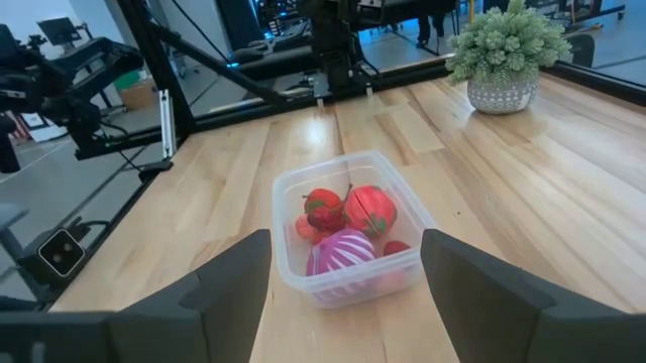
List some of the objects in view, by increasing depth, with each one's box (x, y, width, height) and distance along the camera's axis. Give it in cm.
- clear plastic container: [273, 151, 163, 157], 22.3 cm
- purple striped toy onion: [306, 228, 69, 73], 24.4 cm
- red toy strawberry: [384, 241, 27, 15], 27.3 cm
- red toy tomato: [344, 186, 53, 53], 28.8 cm
- red toy strawberry: [307, 207, 38, 25], 30.4 cm
- potted green plant: [446, 0, 125, 114], 42.0 cm
- computer monitor: [37, 17, 44, 28], 391.4 cm

